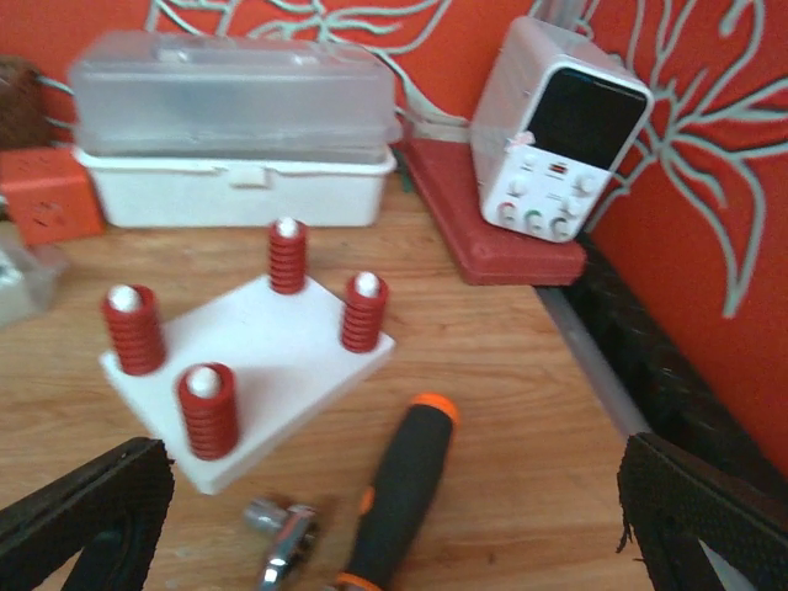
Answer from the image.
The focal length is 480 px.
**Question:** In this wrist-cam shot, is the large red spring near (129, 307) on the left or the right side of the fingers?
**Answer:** Left, that's it.

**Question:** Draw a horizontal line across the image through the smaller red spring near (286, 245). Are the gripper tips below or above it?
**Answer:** In the image, the gripper tips are below the smaller red spring near (286, 245).

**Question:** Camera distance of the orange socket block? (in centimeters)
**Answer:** 36.8 centimeters or so.

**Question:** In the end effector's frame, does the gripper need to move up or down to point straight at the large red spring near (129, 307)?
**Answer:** In gripper coordinates, the vertical direction toward the large red spring near (129, 307) is down.

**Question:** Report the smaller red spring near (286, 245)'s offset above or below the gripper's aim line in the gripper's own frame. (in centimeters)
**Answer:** The up/down move of the end effector in its own frame that lines it up with the smaller red spring near (286, 245) is 5.2 centimeters down.

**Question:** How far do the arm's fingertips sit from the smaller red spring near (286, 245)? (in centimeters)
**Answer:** About 26.9 centimeters from the smaller red spring near (286, 245).

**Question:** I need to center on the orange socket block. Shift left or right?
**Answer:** The answer is left.

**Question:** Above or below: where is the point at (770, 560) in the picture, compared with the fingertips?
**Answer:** In the picture, the point at (770, 560) is below the fingertips.

